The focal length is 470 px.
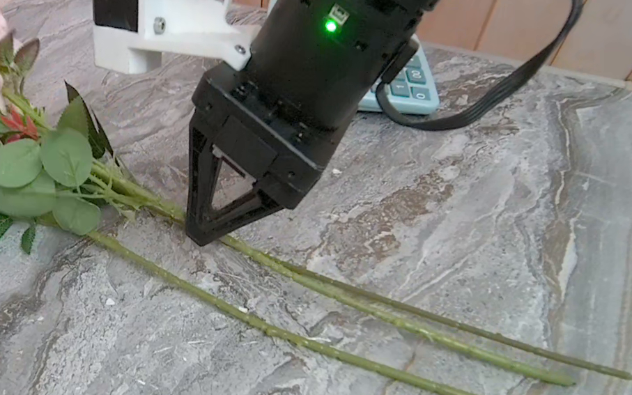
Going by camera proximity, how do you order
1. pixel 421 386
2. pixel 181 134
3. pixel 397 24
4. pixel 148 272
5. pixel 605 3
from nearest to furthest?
pixel 397 24, pixel 421 386, pixel 148 272, pixel 181 134, pixel 605 3

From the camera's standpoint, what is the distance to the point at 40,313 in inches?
10.20

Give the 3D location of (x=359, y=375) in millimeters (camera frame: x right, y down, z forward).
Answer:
(23, 94, 273)

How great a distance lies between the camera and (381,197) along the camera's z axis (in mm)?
373

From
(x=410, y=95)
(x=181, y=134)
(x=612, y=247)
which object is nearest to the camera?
(x=612, y=247)

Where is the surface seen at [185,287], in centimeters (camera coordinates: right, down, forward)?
(-8.3, 5.3, 28.8)

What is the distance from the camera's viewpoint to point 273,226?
0.339m

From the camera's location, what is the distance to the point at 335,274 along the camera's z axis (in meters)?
0.319

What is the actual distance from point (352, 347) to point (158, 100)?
0.900ft

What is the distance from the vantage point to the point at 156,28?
0.227 m

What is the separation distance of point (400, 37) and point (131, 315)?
198 millimetres

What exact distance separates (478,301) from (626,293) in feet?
0.278

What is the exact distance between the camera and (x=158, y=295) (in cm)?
28.5

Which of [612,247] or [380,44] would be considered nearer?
[380,44]

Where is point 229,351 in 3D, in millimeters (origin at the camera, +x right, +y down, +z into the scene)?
(-50, 85, 267)

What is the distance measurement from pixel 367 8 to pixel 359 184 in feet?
0.600

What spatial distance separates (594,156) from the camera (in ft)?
1.413

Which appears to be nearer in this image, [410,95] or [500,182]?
[500,182]

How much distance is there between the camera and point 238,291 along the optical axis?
29.7 cm

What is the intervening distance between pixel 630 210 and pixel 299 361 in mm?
253

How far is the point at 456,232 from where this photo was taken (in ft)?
1.178

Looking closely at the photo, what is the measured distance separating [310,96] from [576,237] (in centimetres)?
23.1

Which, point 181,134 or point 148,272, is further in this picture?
point 181,134
